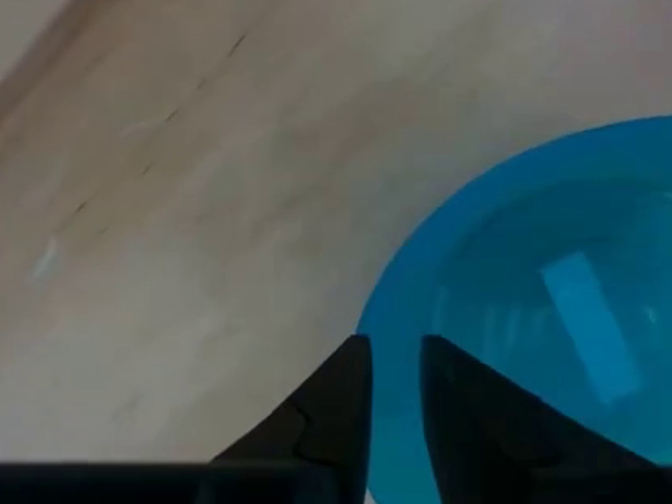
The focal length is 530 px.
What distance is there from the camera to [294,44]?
5.00 inches

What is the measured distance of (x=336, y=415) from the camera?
6.9 cm

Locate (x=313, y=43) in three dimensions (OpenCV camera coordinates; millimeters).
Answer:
(-5, -49, 127)

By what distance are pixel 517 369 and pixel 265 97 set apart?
103mm

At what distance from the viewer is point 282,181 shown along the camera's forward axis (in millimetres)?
137

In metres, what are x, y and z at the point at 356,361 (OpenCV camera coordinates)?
(0.003, 0.018, 0.088)

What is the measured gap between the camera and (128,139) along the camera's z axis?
5.21 inches

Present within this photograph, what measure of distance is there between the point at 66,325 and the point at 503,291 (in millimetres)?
121

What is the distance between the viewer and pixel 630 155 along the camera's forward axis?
13.0cm

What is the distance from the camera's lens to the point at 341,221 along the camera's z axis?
141mm

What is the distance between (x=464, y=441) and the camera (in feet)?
0.24

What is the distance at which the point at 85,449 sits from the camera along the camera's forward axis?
0.524 ft

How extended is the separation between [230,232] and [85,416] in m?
0.07

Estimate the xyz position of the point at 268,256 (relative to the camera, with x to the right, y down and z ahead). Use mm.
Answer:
(-18, 1, 143)

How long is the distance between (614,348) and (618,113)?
0.217 feet

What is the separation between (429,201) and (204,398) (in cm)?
8.7

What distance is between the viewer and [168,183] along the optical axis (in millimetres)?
136

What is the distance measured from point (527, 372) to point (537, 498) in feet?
0.35
